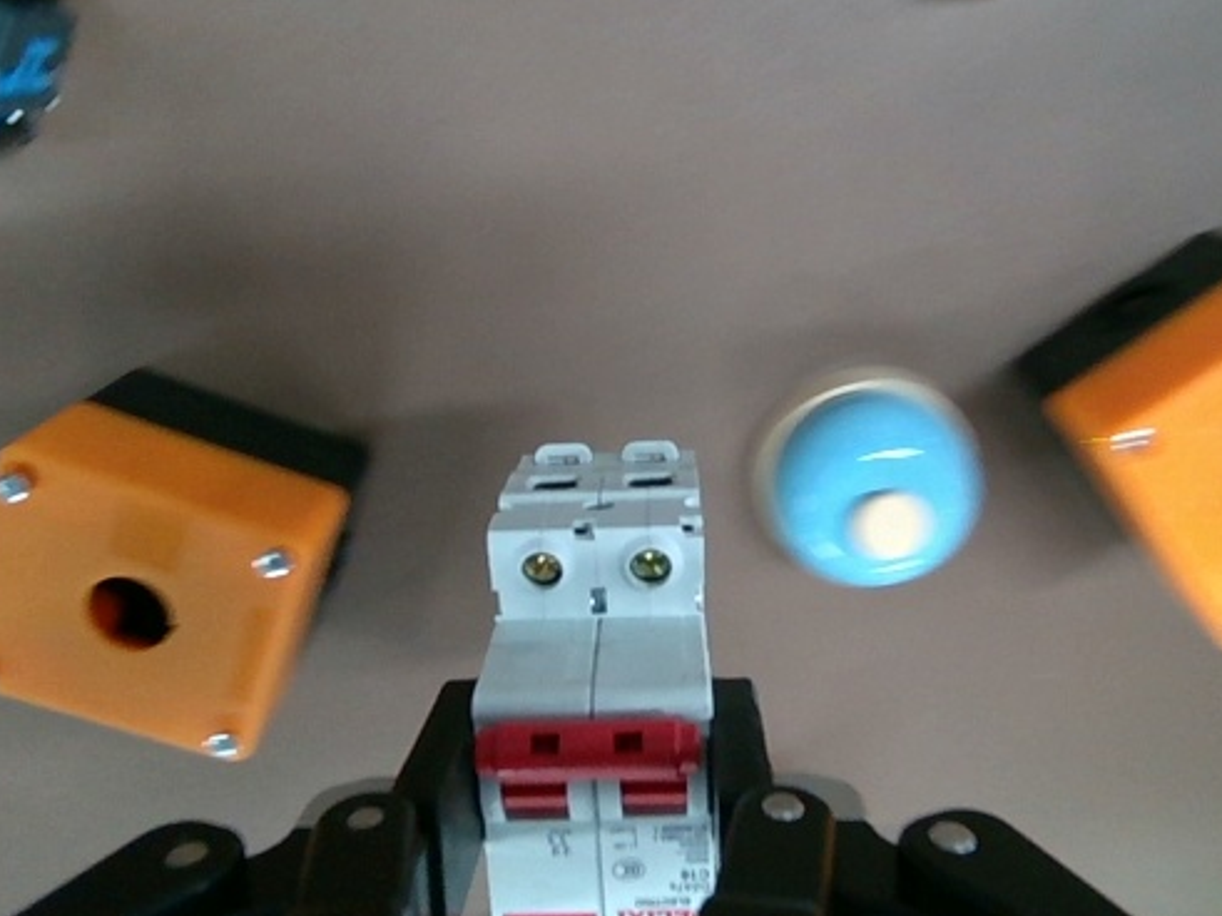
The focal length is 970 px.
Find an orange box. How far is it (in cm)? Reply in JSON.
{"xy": [165, 523], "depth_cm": 23.4}
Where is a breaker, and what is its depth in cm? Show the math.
Pixel: (591, 700)
Edge pixels: (472, 694), (711, 685)
Size in pixels = √((711 - 472)² + (694 - 685)²) = 239 px
Physical size ≈ 3.6 cm
Distance from the camera = focal length · physical size / size in pixels = 970 · 3.6 / 239 = 14.6 cm
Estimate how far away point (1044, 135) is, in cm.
27.0
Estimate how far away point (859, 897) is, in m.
0.11
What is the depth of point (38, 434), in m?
0.24
